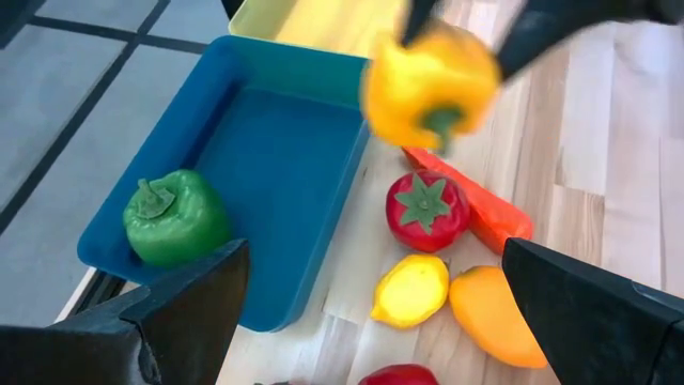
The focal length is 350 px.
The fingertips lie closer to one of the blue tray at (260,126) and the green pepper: the green pepper.
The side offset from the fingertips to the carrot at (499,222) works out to 11.7 centimetres right.
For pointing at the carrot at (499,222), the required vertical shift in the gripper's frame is down.
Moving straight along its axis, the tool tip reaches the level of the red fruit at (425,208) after 14.8 centimetres.
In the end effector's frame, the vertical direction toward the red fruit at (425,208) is down.
